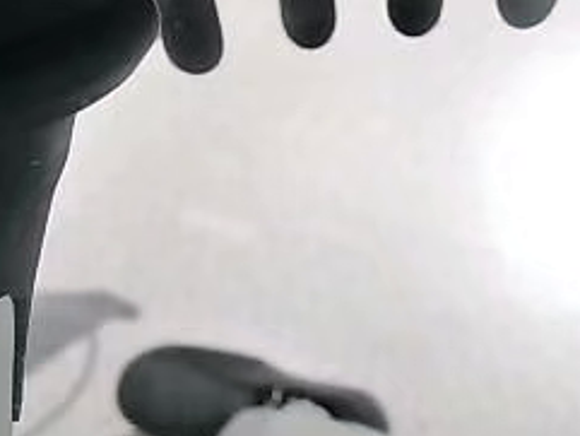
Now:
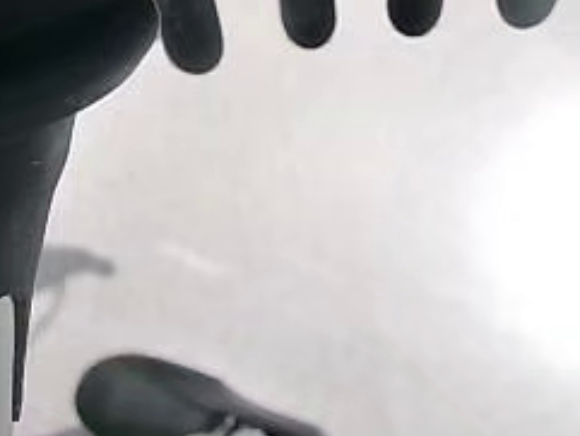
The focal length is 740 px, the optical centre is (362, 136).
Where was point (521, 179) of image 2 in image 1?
[532, 113]
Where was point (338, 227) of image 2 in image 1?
[355, 189]
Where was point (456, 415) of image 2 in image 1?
[502, 358]
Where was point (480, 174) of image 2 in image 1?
[490, 115]
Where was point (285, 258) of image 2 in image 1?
[307, 228]
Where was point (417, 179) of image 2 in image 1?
[428, 129]
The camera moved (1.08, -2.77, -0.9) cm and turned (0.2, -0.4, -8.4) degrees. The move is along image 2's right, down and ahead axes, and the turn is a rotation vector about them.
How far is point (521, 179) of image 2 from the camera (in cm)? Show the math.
Match in image 1: (532, 113)
Lens distortion: small
Without the rotation = (532, 113) rotated by (-0.2, 0.4, 8.4) degrees = (539, 141)
Parallax in y = 141 − 179 = -38 px
Pixels from centre = 141 − 136 = 5 px
Depth = (focal length × move down − pixels from centre × move ahead) ÷ parallax = (740 × (-2.77) − 5 × (-0.9)) ÷ (-38) = (-2049.8 − (-4.5)) ÷ (-38) = -2045.3 ÷ (-38) = 53.8 cm
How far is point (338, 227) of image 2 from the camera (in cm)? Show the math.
Match in image 1: (355, 189)
Lens distortion: small
Without the rotation = (355, 189) rotated by (-0.2, 0.4, 8.4) degrees = (352, 190)
Parallax in y = 190 − 227 = -37 px
Pixels from centre = 190 − 136 = 54 px
Depth = (focal length × move down − pixels from centre × move ahead) ÷ parallax = (740 × (-2.77) − 54 × (-0.9)) ÷ (-37) = (-2049.8 − (-48.6)) ÷ (-37) = -2001.2 ÷ (-37) = 54.1 cm
